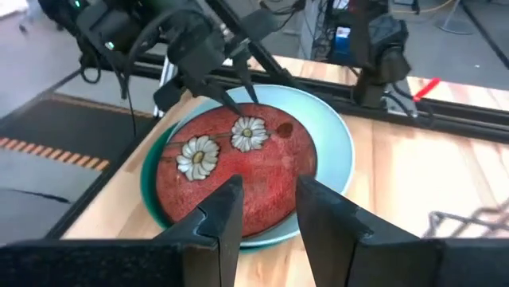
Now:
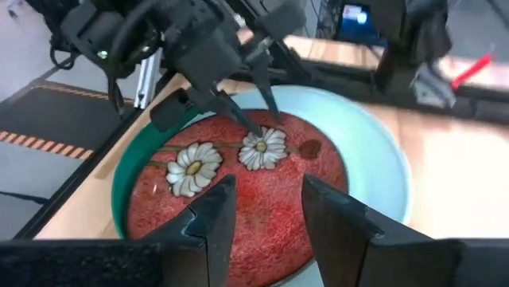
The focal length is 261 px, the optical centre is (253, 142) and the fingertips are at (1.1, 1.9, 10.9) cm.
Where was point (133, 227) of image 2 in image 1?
[165, 209]
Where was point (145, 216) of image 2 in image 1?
[173, 199]
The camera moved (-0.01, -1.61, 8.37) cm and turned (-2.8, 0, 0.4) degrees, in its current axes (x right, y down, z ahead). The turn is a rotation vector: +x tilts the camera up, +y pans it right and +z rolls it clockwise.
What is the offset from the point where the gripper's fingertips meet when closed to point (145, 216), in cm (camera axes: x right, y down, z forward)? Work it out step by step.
Same point in image 1: (173, 199)
Lens distortion: small
With the camera's turn undone = (173, 199) rotated by (2.8, 0, -0.4) degrees = (174, 186)
Parallax in y = 186 - 216 = -30 px
Pixels from centre = 186 - 142 = 44 px
Depth = (focal length * move down - pixels from centre * move ahead) / parallax = (261 * (-1.61) - 44 * 8.37) / (-30) = (-420.21 - 368.28) / (-30) = -788.49 / (-30) = 26.3 cm
Right of the camera = (x - centre x) * depth / focal length = (145 - 253) * 26.3 / 261 = -10.9 cm
Down from the camera = (y - centre y) * depth / focal length = (216 - 142) * 26.3 / 261 = 7.5 cm
Offset = (right, down, depth) - fingertips = (-10.9, 7.5, 26.3) - (1.1, 1.9, 10.9) = (-12.0, 5.6, 15.4) cm
If I closed now, would that point be between the fingertips? no
